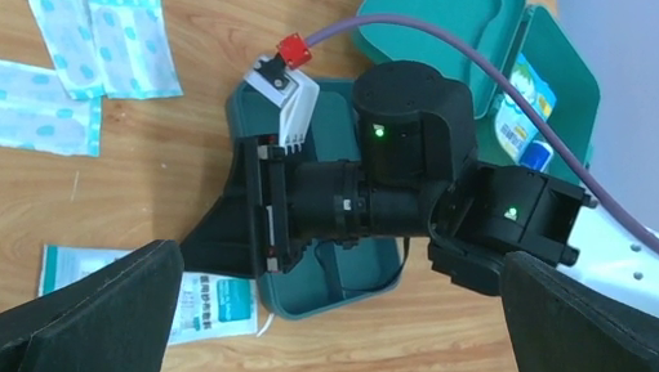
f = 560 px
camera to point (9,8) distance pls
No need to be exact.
approximately 406 mm

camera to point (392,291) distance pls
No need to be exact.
approximately 588 mm

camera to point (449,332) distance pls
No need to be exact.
approximately 630 mm

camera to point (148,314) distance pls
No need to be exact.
approximately 128 mm

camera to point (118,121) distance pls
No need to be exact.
approximately 441 mm

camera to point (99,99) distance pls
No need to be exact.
approximately 433 mm

